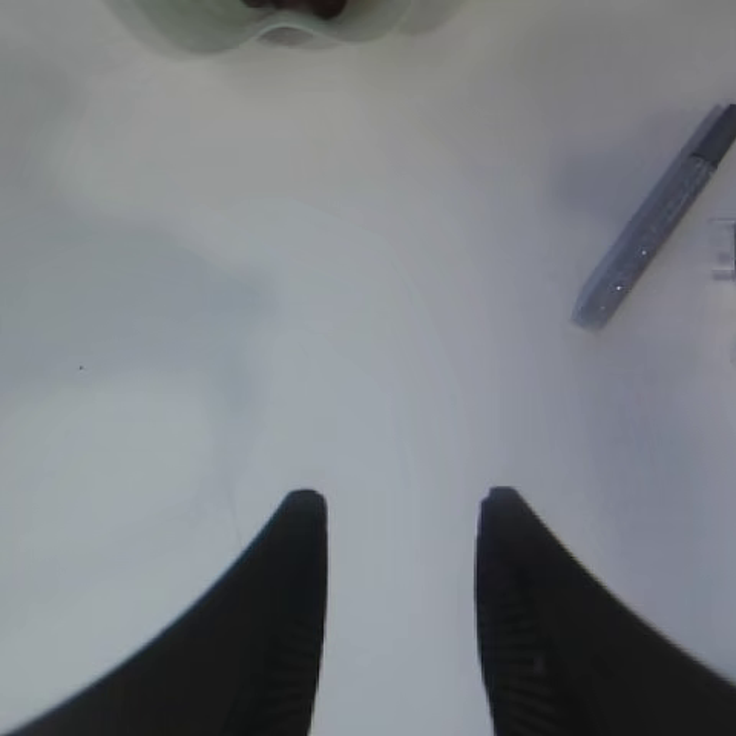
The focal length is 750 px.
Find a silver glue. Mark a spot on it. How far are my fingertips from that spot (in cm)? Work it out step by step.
Where the fingertips would meet: at (401, 542), depth ≈ 12.0 cm
Silver glue: at (658, 215), depth ≈ 35.7 cm
Forward = object depth - fingertip depth = 35.7 - 12.0 = 23.7 cm
Right of the fingertips ≈ 12.5 cm
Down from the fingertips ≈ -9.2 cm
Distance = √(forward² + right² + down²) = √(23.7² + 12.5² + (-9.2)²) = 28.3 cm
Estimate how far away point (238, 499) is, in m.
0.34
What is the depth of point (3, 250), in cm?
34.5
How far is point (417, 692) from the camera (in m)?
0.34
